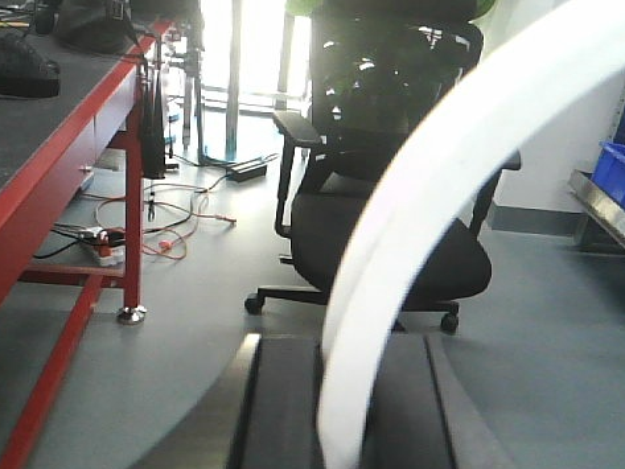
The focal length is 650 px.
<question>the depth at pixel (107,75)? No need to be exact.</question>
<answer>Its depth is about 1.4m.</answer>
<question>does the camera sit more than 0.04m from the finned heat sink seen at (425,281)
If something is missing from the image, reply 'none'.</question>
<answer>none</answer>
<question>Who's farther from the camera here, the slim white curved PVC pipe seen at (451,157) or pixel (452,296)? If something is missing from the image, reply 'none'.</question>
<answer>Farther: pixel (452,296)</answer>
